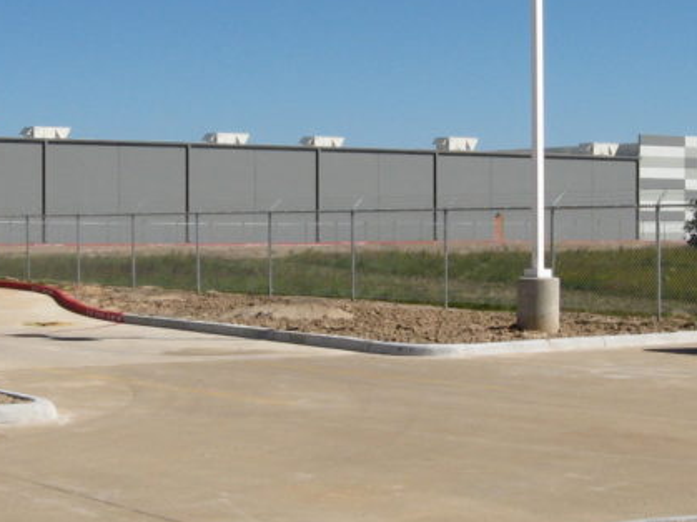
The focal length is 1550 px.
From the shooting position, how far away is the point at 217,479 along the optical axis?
35.1 feet

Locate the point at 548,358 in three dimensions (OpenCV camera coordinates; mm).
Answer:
(2587, 1264, 20296)

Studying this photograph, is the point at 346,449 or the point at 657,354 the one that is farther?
the point at 657,354

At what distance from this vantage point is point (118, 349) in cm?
2142

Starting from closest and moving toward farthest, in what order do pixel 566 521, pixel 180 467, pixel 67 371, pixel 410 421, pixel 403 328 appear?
pixel 566 521 → pixel 180 467 → pixel 410 421 → pixel 67 371 → pixel 403 328

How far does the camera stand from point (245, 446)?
12.3 m

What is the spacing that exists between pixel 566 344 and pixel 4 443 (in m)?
10.9

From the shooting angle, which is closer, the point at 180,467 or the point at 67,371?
the point at 180,467

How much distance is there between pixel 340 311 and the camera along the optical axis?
26.5 metres

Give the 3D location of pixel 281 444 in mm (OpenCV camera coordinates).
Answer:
(-531, 1462, 12363)

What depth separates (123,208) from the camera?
250 ft

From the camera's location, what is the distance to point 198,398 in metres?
15.6

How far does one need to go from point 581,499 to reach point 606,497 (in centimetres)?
17

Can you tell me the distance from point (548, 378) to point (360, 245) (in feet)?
197

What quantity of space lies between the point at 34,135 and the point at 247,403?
63.0m

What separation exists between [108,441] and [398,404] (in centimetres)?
356

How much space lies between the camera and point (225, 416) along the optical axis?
14.1 meters

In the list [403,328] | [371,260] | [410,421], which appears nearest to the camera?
[410,421]

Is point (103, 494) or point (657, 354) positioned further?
point (657, 354)

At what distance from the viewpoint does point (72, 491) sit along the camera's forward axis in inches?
402

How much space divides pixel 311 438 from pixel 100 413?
251 cm

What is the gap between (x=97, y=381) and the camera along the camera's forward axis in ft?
56.2

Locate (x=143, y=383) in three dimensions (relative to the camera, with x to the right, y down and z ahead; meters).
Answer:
(-2.24, 1.34, 16.96)
